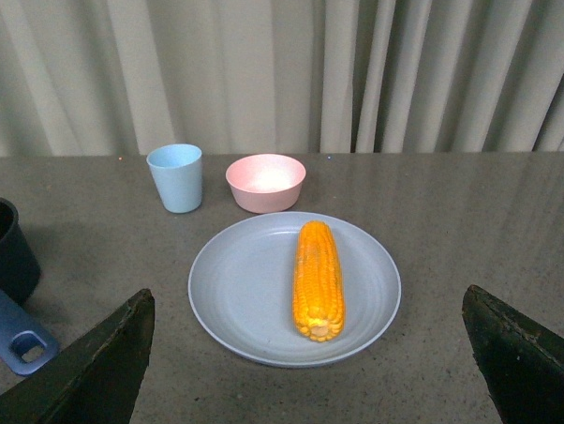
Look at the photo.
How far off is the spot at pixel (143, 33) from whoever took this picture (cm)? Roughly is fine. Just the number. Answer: 58
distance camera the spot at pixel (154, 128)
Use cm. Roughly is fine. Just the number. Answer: 68
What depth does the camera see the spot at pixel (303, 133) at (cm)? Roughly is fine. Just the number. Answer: 72
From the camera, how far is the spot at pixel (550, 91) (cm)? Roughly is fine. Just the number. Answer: 64
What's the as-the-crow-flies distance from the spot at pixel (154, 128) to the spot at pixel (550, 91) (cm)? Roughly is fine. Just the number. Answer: 70
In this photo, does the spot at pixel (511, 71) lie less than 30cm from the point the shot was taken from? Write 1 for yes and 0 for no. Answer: 0
